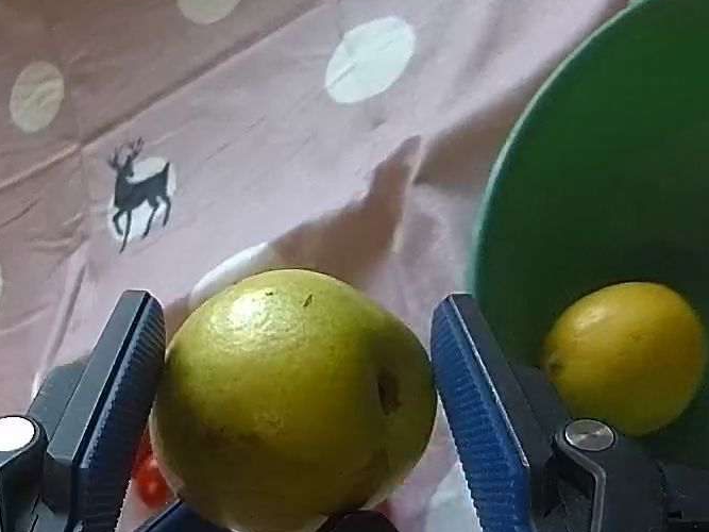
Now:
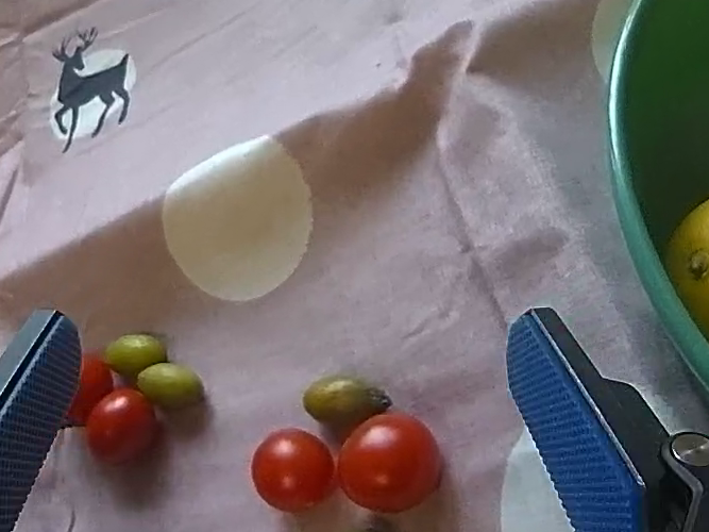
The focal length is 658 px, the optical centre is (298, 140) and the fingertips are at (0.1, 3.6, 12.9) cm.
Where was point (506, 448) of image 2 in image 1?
[430, 493]
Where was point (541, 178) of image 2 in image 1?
[460, 277]
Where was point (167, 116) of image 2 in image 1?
[202, 218]
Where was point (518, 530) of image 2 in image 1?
out of view
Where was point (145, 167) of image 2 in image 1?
[184, 265]
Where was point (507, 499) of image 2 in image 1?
out of view
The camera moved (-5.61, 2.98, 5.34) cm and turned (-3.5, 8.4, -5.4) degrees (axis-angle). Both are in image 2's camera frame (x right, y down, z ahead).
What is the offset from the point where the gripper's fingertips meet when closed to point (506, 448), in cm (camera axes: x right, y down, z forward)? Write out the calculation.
Match in image 1: (430, 493)
Lens distortion: noticeable, but triangulation still works here
Corrected for the turn = (430, 493) rotated by (3.5, -8.4, 5.4) degrees = (299, 444)
Disparity in x = 299 - 506 = -207 px
Pixels from centre = 299 - 298 = 1 px
Depth = (focal length * move right - pixels from centre * move ahead) / disparity = (658 * (-5.61) - 1 * 5.34) / (-207) = (-3691.38 - 5.34) / (-207) = -3696.72 / (-207) = 17.9 cm
Right of the camera ≈ 6.4 cm
Down from the camera ≈ 9.5 cm
From the fingertips = (right, down, depth) - fingertips = (6.4, 9.5, 17.9) - (0.1, 3.6, 12.9) = (6.3, 5.9, 5.0) cm
Between the fingers? no
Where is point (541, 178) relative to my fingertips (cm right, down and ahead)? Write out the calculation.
Match in image 1: (460, 277)
Lens distortion: small
Corrected for the turn = (460, 277) rotated by (3.5, -8.4, 5.4) degrees = (348, 242)
Disparity in x = 348 - 541 = -193 px
Pixels from centre = 348 - 298 = 50 px
Depth = (focal length * move right - pixels from centre * move ahead) / disparity = (658 * (-5.61) - 50 * 5.34) / (-193) = (-3691.38 - 267) / (-193) = -3958.38 / (-193) = 20.5 cm
Right of the camera ≈ 8.0 cm
Down from the camera ≈ 1.2 cm
From the fingertips = (right, down, depth) - fingertips = (8.0, 1.2, 20.5) - (0.1, 3.6, 12.9) = (7.9, -2.4, 7.6) cm
Between the fingers? no
